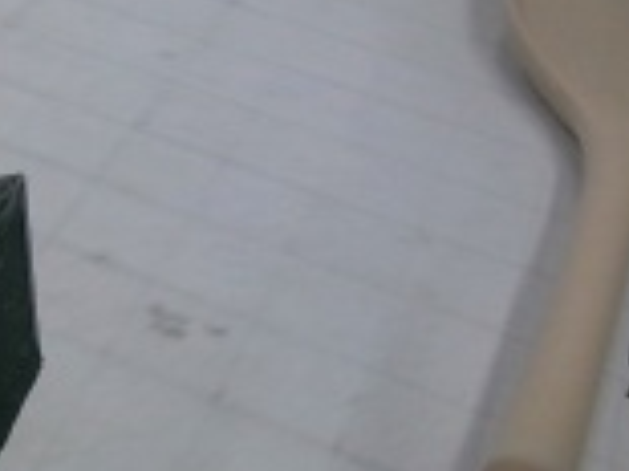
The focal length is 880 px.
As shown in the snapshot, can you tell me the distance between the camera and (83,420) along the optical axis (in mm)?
158

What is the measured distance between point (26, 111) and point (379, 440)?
0.112 meters

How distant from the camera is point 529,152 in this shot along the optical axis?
224mm

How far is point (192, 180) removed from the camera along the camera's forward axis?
200 mm

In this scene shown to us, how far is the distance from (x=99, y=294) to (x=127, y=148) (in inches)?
1.66

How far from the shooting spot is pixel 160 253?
18.5 centimetres

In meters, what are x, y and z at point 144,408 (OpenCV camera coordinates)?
(-0.031, 0.031, 0.161)

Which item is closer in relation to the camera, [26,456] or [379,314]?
[26,456]

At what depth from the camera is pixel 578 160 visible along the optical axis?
224 mm

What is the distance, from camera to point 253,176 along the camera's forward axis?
0.667 feet

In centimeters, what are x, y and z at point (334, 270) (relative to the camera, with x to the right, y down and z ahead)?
(0.4, 0.7, 19.0)

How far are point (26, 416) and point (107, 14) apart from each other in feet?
0.398

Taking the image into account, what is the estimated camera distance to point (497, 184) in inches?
8.45

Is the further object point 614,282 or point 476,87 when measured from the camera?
point 476,87

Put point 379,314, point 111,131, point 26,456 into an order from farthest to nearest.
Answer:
point 111,131 → point 379,314 → point 26,456

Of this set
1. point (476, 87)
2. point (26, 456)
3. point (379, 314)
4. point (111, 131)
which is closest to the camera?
point (26, 456)

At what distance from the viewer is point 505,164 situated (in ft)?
0.719

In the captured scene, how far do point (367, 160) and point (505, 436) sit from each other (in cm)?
7.6

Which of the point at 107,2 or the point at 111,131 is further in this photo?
the point at 107,2

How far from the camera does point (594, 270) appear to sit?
190mm

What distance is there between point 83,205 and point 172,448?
2.39 inches

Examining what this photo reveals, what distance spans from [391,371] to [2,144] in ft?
0.333

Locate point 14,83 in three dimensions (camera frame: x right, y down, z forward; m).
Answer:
(-0.074, -0.038, 0.211)
